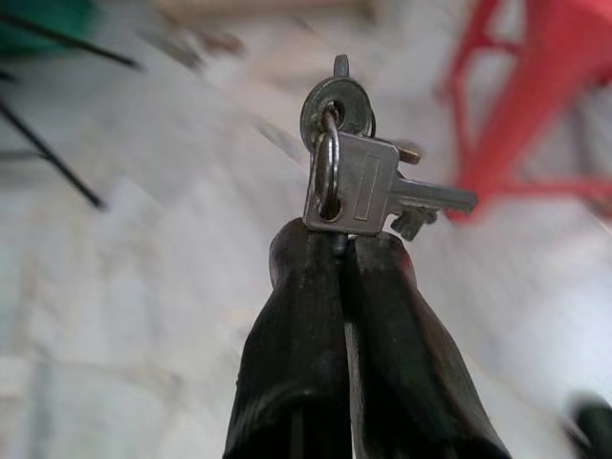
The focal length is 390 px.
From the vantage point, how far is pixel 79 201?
0.922 m

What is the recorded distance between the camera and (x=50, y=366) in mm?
827

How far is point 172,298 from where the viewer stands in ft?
2.679

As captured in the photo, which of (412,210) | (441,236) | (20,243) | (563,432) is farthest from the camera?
(20,243)

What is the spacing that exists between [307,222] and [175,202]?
849mm

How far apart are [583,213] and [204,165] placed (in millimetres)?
789

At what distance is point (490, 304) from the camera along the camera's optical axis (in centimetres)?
70.8

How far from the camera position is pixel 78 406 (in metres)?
0.799

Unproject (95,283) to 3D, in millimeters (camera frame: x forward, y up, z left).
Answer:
(854, -114, 462)

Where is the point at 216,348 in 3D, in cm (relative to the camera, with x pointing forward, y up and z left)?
(77.4, -23.1, 18.0)

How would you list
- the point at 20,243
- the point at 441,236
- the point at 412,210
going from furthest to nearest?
1. the point at 20,243
2. the point at 441,236
3. the point at 412,210

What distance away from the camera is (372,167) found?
3.38 inches

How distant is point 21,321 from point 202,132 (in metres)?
0.575

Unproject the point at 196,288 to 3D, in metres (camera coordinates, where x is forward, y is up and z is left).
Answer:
(0.814, -0.118, 0.231)

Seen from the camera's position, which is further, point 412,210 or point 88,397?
point 88,397

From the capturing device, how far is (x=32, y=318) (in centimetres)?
85.7

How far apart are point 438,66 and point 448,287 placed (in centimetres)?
49.4

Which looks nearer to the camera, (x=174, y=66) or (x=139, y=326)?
(x=139, y=326)

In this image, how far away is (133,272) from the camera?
0.846m

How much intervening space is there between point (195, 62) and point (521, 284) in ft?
2.978

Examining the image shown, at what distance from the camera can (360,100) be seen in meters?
0.089

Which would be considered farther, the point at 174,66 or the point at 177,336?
the point at 174,66

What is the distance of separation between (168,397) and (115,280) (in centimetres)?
27.3
